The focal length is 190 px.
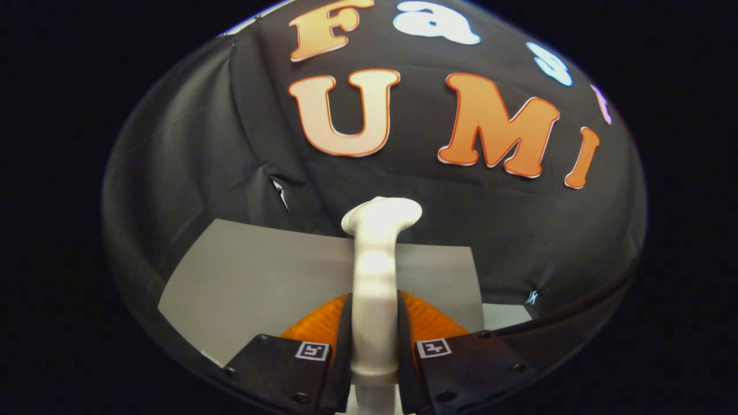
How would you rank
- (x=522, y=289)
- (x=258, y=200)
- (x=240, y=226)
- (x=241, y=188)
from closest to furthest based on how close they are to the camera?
(x=240, y=226), (x=241, y=188), (x=258, y=200), (x=522, y=289)

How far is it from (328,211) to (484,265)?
935 mm

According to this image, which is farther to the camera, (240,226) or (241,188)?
(241,188)

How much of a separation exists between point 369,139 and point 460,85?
0.366m

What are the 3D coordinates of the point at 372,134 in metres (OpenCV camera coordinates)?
(-0.005, -0.305, 0.568)

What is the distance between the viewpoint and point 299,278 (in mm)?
240

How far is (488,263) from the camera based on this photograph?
91.1cm

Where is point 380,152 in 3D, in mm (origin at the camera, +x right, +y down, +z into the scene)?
(22, -246, 614)

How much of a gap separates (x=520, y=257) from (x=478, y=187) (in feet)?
2.082

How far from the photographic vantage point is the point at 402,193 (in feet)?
2.363

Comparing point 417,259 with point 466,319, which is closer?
point 466,319

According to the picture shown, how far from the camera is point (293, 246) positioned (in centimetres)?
28.3

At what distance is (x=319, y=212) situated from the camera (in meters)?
0.936

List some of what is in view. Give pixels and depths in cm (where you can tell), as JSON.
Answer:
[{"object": "black wall", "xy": [189, 155]}, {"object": "paler desk", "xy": [504, 316]}, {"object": "steamer", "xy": [376, 271]}, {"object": "flat grey sheet", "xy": [253, 283], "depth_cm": 22.4}]

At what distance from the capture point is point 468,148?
52.3cm

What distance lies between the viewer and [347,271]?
0.831ft

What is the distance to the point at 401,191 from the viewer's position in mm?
716

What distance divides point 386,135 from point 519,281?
4.542ft
